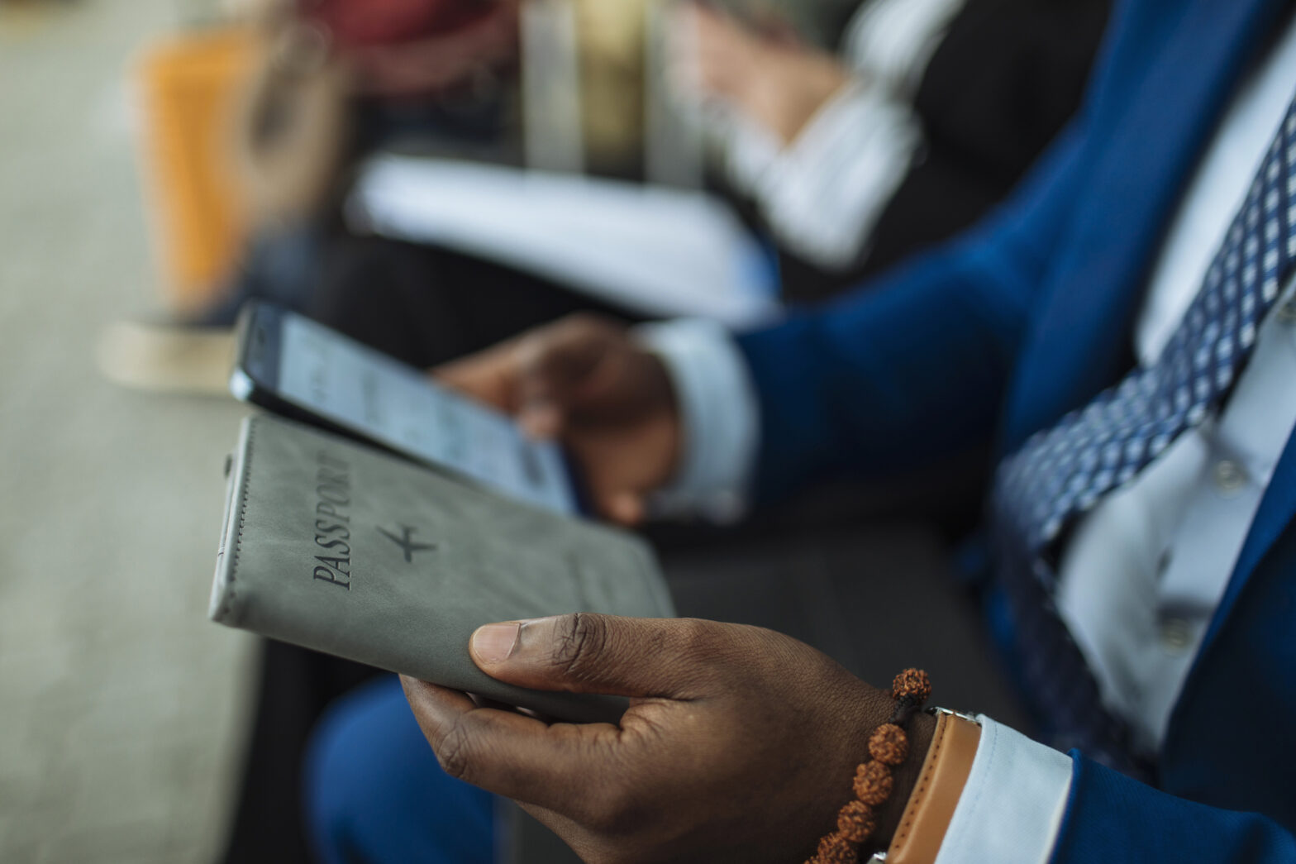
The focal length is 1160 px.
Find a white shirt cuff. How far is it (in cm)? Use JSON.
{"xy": [707, 418], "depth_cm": 49.1}
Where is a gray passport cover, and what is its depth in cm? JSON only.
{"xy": [408, 563], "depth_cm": 30.2}
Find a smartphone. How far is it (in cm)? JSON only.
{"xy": [390, 408], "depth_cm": 39.0}
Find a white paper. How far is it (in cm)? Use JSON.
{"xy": [578, 234], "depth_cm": 68.4}
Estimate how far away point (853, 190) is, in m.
0.693
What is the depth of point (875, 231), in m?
0.684
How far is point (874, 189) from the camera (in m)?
0.683
